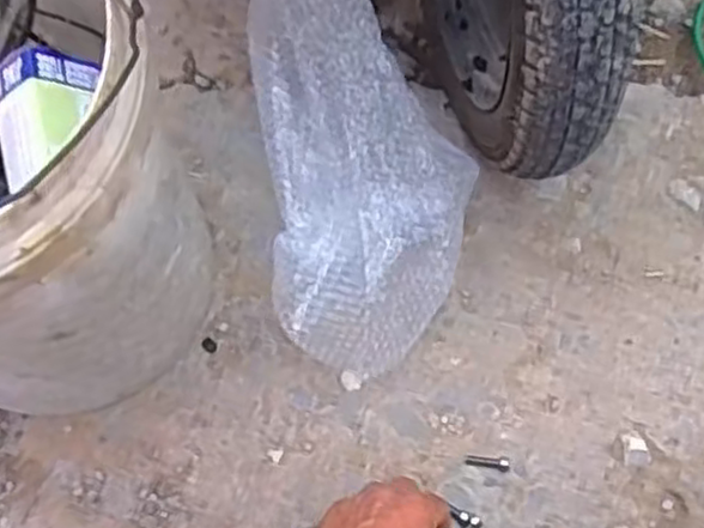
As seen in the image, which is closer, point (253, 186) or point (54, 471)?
point (54, 471)

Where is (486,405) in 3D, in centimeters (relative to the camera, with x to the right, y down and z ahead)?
(12.1, 12.7, 73.0)

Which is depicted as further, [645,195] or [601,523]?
[645,195]

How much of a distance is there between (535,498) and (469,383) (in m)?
0.115

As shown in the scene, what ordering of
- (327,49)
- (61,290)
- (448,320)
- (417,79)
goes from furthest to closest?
(417,79) > (448,320) > (327,49) > (61,290)

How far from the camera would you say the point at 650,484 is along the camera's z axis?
2.305ft

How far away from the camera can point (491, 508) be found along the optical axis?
69.4 centimetres

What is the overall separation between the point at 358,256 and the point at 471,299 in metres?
0.146

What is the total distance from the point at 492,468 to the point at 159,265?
0.329 meters

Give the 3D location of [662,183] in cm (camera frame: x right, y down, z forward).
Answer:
(31.1, -8.0, 81.7)

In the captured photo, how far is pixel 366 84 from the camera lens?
67.4 centimetres

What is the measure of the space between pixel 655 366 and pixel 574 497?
0.141 m

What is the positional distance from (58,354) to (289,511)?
23.9cm

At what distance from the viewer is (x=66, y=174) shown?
1.443 feet

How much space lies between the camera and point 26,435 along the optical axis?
0.739m

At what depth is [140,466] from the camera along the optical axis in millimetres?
729

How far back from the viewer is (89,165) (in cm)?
45.0

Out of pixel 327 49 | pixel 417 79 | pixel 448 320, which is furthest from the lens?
pixel 417 79

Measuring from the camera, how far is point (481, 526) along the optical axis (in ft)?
2.257

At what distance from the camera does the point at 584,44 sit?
0.518m

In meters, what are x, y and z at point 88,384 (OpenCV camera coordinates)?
(-0.208, 0.096, 0.663)

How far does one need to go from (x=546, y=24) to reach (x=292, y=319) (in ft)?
1.065
